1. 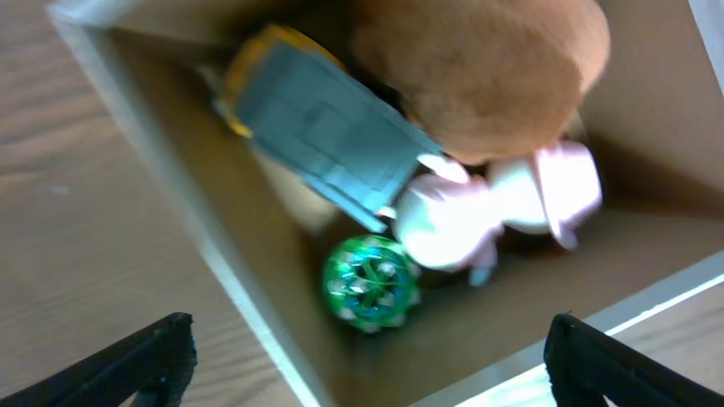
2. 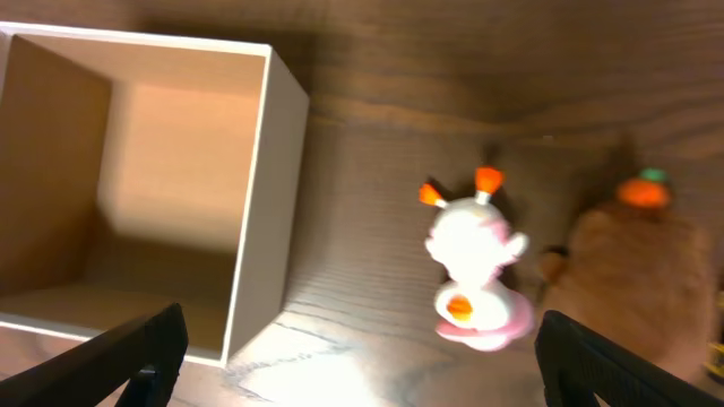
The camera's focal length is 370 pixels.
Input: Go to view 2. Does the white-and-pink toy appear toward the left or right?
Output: right
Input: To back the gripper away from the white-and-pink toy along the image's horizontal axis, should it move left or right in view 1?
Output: left
